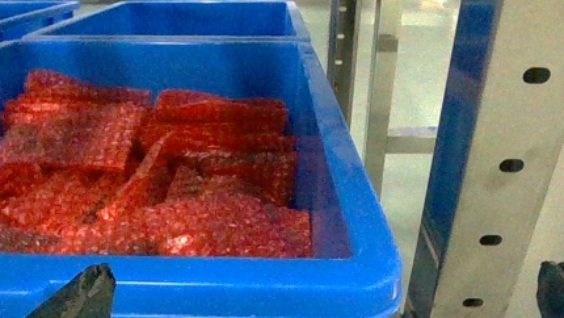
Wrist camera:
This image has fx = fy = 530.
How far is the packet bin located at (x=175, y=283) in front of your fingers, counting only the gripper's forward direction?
It's 5.3 centimeters.
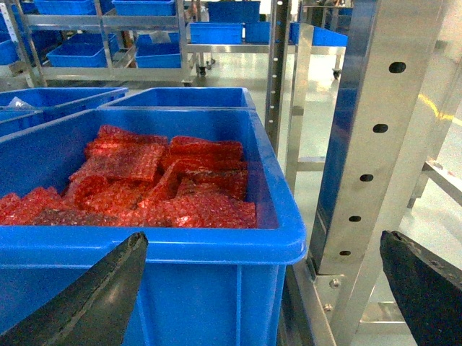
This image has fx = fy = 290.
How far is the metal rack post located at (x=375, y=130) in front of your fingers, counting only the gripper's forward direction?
It's 15.8 centimeters.
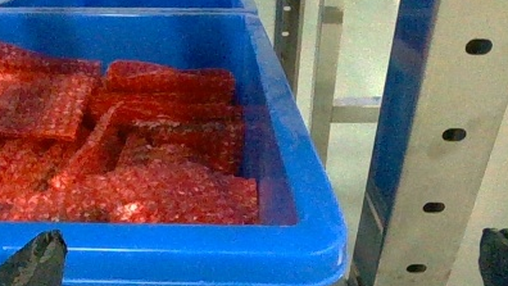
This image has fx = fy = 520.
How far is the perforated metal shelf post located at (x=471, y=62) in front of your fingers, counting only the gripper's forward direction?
It's 15.8 centimeters.
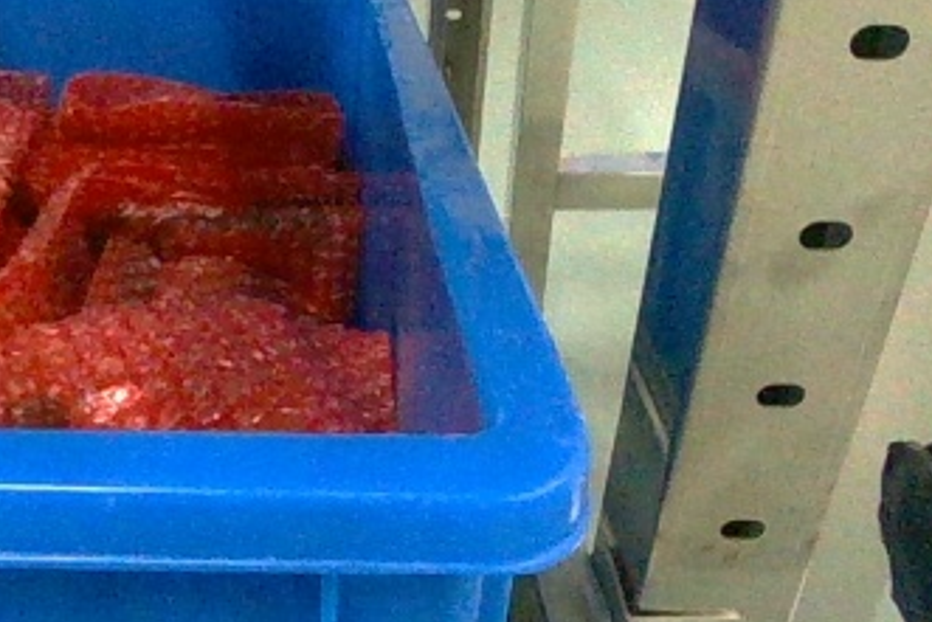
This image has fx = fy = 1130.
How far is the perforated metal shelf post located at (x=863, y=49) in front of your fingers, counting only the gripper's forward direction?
It's 15.7 centimeters.
